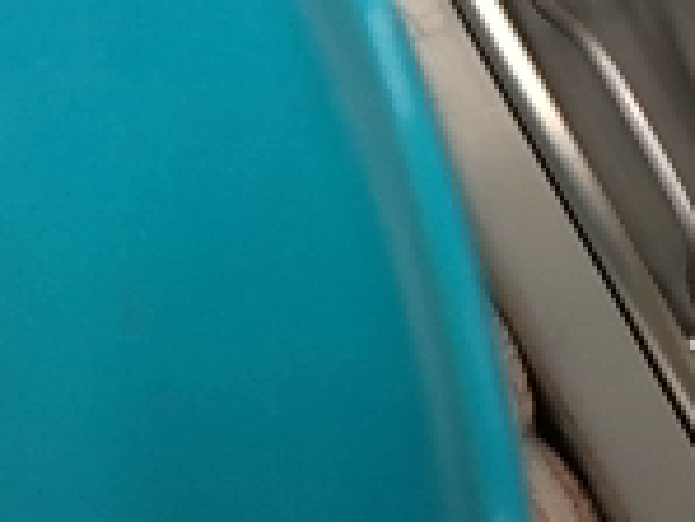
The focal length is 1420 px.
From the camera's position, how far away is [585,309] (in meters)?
0.238

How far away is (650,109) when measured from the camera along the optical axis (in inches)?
12.76

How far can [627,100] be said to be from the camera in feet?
0.901

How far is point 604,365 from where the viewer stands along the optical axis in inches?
9.38

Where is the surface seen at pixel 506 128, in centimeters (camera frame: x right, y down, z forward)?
(2.6, -2.2, 23.6)

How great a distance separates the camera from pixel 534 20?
320mm

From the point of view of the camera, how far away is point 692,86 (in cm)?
32.4

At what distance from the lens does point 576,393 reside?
0.239 meters

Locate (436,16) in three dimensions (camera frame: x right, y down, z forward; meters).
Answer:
(0.015, -0.041, 0.235)

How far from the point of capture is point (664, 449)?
239mm

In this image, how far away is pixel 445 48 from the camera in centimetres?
23.5
